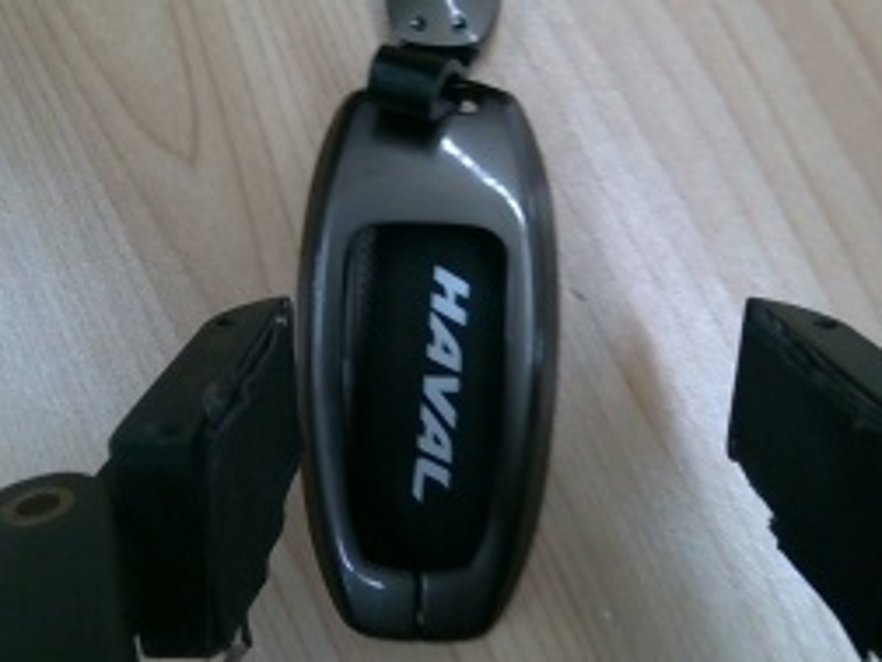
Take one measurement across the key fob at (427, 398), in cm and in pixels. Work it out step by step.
Actual size ≈ 8.0 cm
Opposite edges: (427, 120), (427, 639)
Size in the image = 639 - 120 = 519 px
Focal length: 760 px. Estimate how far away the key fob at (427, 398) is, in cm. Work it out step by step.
Depth = focal length × actual size / size in the image = 760 × 8.0 / 519 = 11.7 cm
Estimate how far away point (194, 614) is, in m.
0.068
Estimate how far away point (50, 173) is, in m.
0.138
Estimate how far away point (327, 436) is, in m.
0.118
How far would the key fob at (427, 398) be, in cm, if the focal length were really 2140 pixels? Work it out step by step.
Depth = focal length × actual size / size in the image = 2140 × 8.0 / 519 = 33.0 cm
